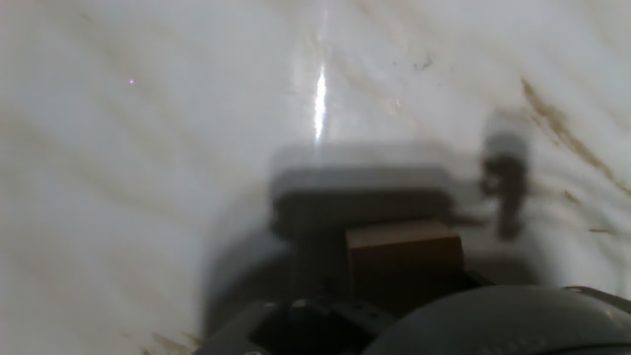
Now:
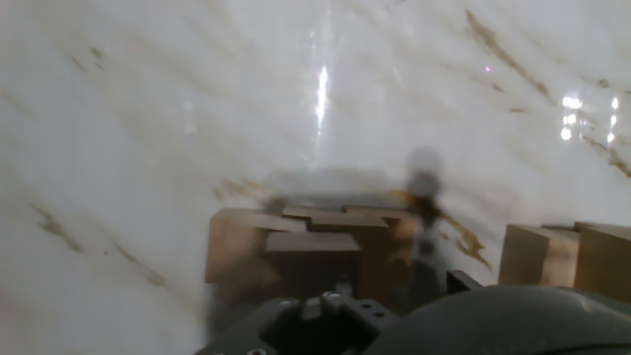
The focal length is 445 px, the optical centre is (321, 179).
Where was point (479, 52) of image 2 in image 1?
[544, 144]
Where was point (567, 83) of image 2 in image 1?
out of view
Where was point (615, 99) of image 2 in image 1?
out of view
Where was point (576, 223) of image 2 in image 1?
out of view
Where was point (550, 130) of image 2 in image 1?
out of view
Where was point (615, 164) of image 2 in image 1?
out of view
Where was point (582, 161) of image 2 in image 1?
out of view
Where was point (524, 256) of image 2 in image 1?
out of view
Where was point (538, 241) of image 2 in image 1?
out of view
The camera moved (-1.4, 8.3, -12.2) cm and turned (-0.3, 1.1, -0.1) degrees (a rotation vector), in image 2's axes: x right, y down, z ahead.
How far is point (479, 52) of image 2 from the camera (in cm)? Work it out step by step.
Match in image 1: (544, 144)
Lens distortion: small
Without the rotation = (544, 144) rotated by (0.3, -1.1, 0.1) degrees = (534, 142)
Parallax in y = 142 - 52 = 90 px
Pixels from centre = 142 - 179 = -37 px
Depth = (focal length * move down - pixels from centre * move ahead) / parallax = (445 * 8.3 - (-37) * (-12.2)) / 90 = (3693.5 - 451.4) / 90 = 3242.1 / 90 = 36.0 cm
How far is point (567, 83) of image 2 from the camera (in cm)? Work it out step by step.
Match in image 1: out of view, so can't triangulate
Depth: about 37.0 cm
